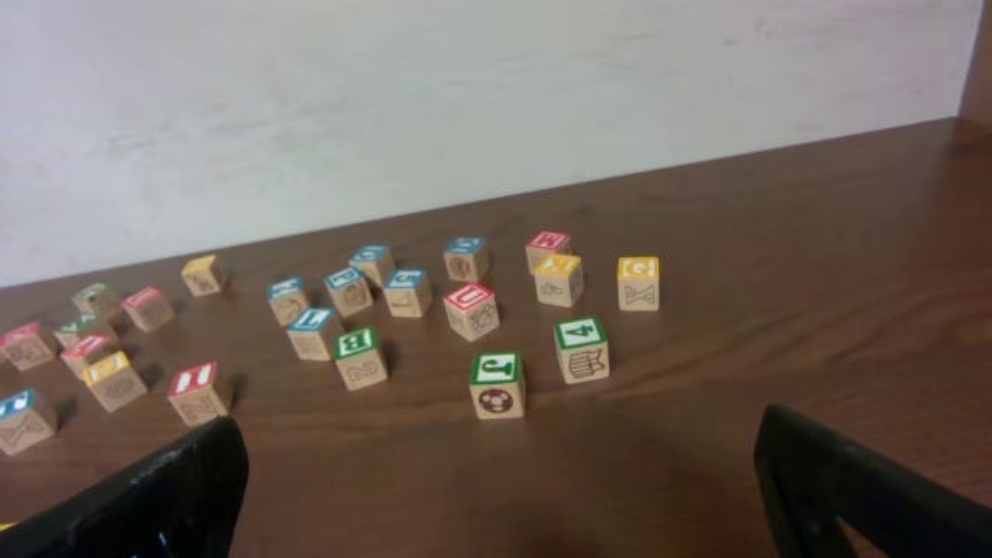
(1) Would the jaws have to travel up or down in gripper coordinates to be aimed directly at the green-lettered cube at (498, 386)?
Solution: Down
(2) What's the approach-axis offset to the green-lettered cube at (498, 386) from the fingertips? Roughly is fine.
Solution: About 18 cm
